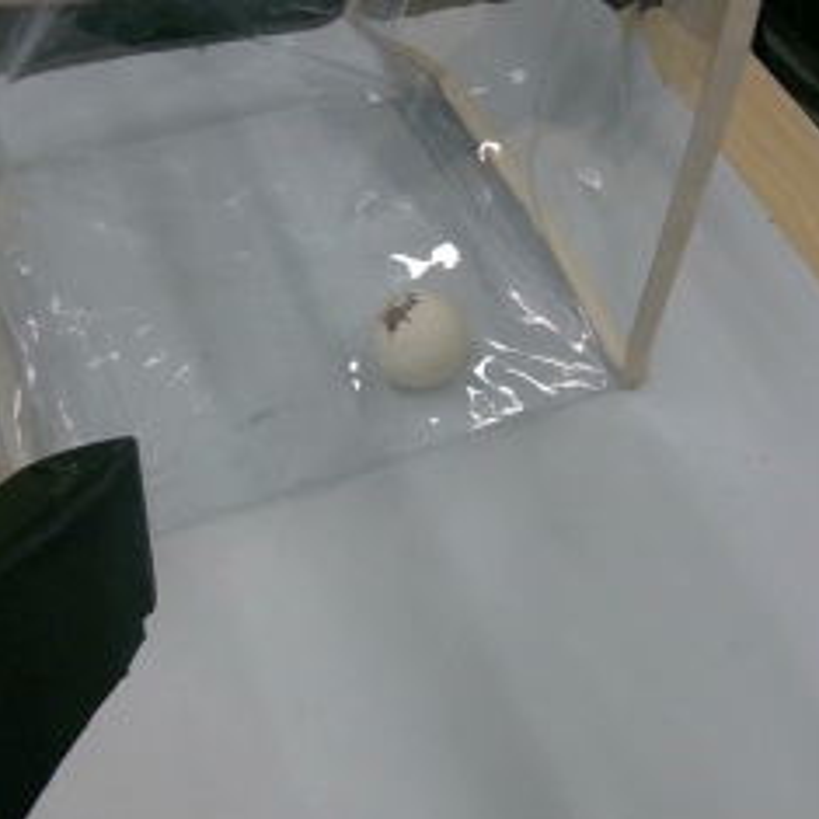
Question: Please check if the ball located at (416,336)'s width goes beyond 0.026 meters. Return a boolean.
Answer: true

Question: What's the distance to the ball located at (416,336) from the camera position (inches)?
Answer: 12.7

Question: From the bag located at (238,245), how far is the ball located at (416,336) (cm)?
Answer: 9.7

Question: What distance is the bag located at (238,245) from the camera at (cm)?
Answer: 34.8

